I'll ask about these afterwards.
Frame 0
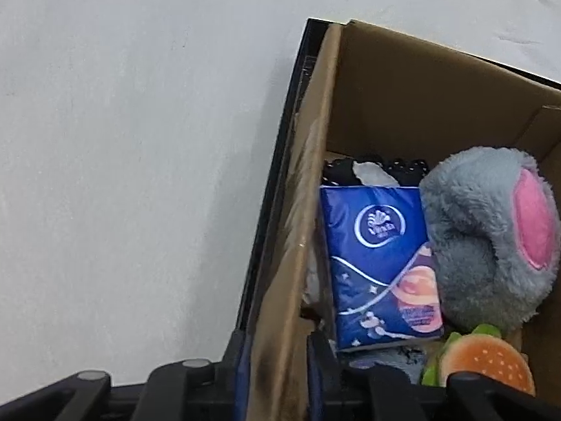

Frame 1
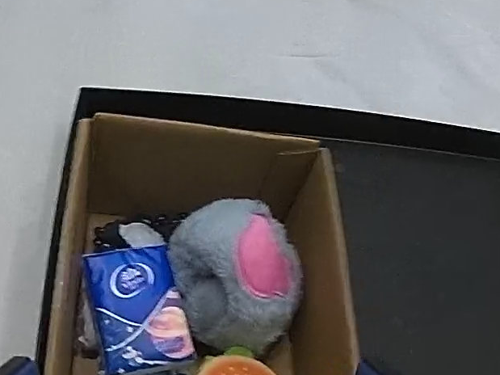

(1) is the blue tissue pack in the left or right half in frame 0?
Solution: right
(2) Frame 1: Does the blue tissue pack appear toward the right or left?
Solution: left
